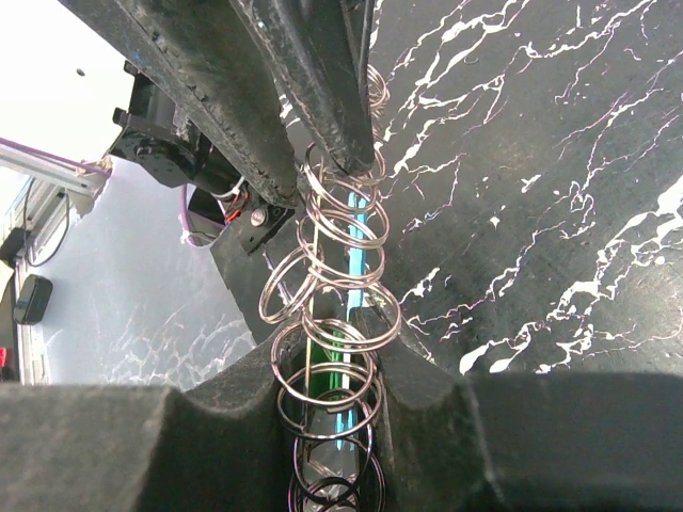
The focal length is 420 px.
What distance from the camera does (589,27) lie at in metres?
0.291

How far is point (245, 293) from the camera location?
424 millimetres

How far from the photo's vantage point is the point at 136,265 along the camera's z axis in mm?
562

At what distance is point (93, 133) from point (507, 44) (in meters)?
0.337

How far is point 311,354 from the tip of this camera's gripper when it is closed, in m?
0.048

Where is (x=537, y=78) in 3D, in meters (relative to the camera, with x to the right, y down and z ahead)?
(0.142, -0.133, 0.304)

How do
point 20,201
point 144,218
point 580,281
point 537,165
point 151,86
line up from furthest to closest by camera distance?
point 20,201 → point 144,218 → point 151,86 → point 537,165 → point 580,281

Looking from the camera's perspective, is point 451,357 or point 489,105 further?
point 489,105

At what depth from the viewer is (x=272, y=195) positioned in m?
0.115

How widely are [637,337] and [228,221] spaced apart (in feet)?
1.242

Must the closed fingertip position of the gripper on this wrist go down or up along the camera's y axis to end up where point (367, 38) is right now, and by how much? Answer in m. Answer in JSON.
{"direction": "up", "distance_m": 0.075}

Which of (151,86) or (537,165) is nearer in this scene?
(537,165)

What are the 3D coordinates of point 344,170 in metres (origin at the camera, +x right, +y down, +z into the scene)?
(0.000, -0.023, 0.106)

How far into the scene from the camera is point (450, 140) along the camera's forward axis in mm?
332

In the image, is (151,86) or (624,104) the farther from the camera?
(151,86)

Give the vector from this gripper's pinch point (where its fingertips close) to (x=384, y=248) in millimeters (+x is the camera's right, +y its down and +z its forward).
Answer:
(43, -27, 194)

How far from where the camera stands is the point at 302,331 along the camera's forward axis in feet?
0.367

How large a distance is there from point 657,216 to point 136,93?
383 mm

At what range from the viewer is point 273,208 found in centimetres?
42.6

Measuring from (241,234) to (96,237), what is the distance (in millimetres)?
345

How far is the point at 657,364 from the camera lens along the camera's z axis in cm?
22.6

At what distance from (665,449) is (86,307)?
0.708m

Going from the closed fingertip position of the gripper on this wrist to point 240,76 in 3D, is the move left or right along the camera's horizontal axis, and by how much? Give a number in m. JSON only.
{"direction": "left", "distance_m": 0.019}

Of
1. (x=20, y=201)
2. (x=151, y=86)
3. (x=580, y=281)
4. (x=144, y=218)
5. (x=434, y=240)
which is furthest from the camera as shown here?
(x=20, y=201)

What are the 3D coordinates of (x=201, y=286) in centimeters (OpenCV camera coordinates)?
(-15.8, 3.0, 47.1)

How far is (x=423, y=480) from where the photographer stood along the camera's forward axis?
0.163ft

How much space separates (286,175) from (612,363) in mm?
224
